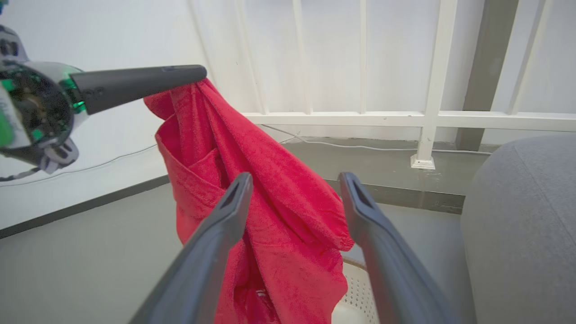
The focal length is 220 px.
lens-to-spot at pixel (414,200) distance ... 67.8cm
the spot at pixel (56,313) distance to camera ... 56.0cm
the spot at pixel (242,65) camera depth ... 96.6cm
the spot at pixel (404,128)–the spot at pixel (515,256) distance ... 72.2cm
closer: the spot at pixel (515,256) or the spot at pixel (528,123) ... the spot at pixel (515,256)
